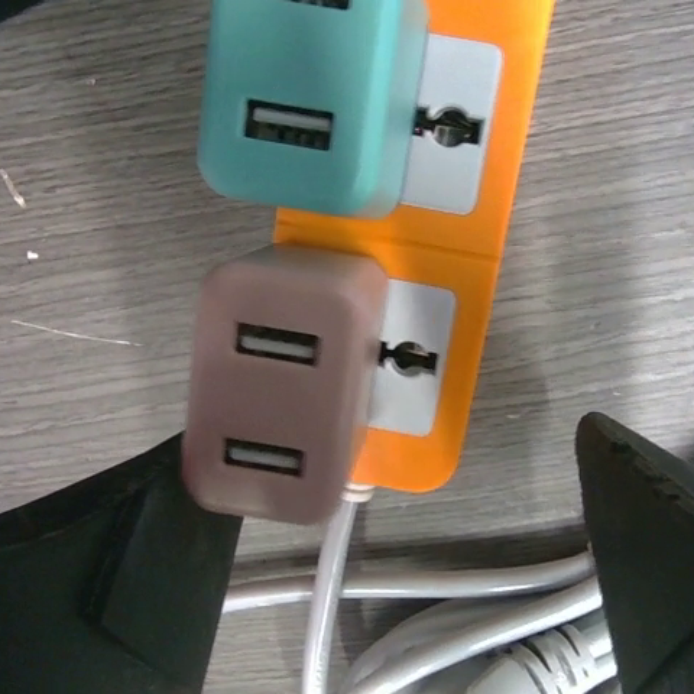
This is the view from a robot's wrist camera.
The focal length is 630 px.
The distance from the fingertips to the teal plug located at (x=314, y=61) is 89mm.
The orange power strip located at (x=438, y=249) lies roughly 44mm from the fingertips.
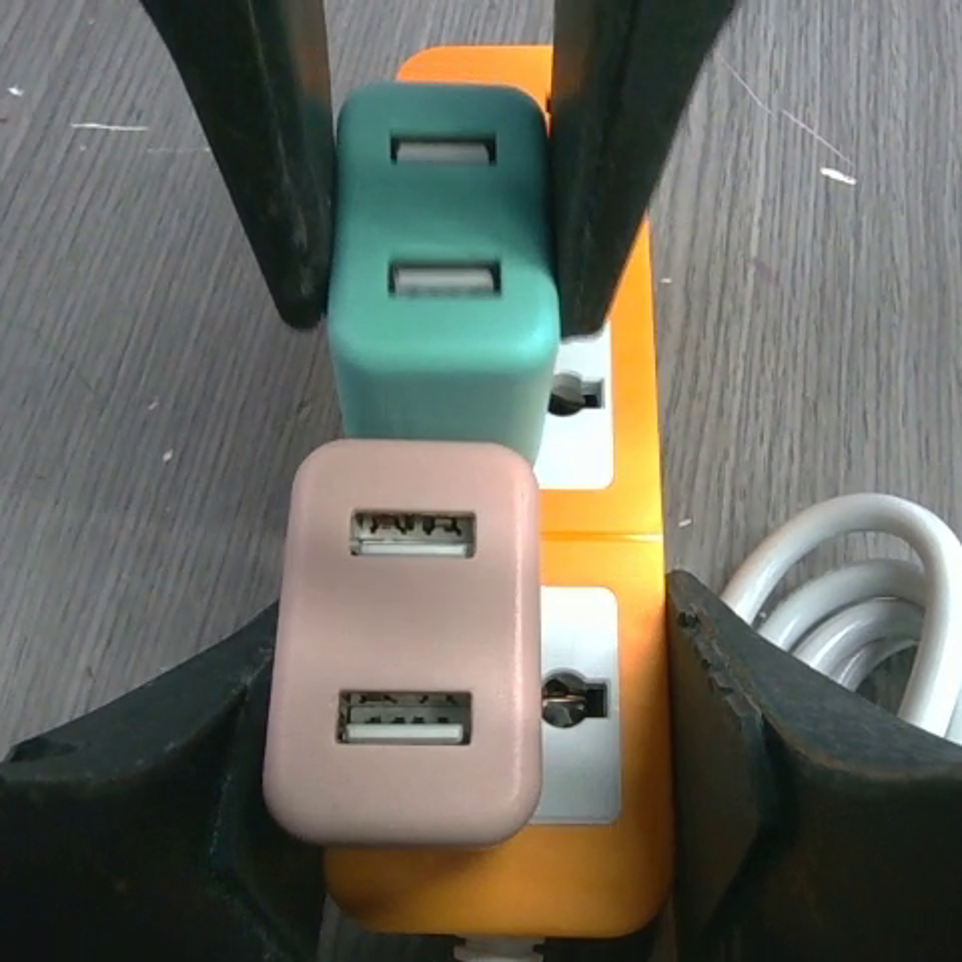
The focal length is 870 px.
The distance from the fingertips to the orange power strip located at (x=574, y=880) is 52mm.
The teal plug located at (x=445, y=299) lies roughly 68mm from the fingertips.
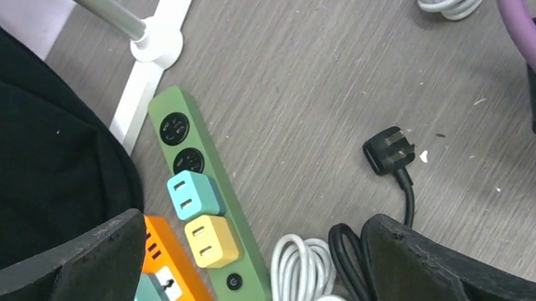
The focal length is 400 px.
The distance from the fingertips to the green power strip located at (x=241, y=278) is 225mm.
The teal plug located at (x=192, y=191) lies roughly 199mm from the fingertips.
